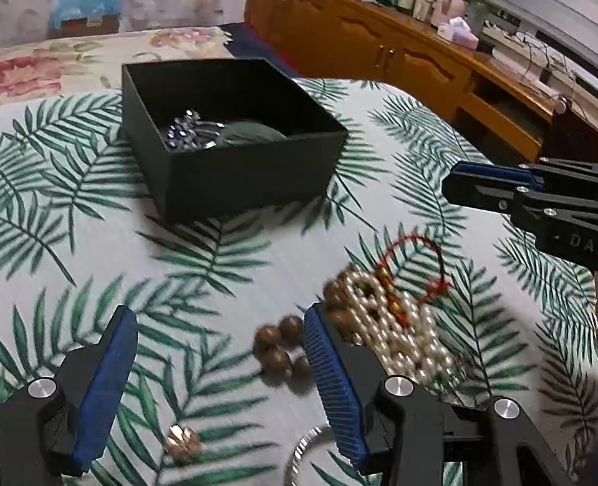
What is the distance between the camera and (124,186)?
239mm

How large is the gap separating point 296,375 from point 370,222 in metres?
0.141

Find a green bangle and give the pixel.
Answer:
(252,134)

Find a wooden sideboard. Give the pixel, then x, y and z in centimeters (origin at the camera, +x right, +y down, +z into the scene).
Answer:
[411, 55], at (47.4, -71.9, 134.7)

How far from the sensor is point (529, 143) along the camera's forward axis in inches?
43.00

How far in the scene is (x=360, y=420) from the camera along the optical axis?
77 mm

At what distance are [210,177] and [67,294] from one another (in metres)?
0.104

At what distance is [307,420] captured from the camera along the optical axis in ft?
0.561

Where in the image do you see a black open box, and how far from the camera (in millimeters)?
(236, 167), 218 millimeters

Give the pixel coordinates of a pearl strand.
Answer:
(405, 329)

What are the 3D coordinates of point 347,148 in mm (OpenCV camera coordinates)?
(47, -87, 350)

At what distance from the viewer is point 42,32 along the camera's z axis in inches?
56.06

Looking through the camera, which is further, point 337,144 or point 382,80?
point 382,80

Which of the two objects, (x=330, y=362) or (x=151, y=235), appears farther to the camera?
(x=151, y=235)

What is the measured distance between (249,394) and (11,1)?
2105 mm

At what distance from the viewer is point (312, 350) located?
0.113 meters

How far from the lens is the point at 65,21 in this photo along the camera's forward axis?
1345mm

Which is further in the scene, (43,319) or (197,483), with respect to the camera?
(43,319)

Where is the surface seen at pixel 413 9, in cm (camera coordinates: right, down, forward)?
(59.5, -106.4, 151.6)

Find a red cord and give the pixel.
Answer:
(417,254)

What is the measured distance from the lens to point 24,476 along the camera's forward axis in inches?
1.71

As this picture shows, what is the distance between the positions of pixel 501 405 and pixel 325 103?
381 millimetres

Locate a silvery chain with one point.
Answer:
(186, 133)
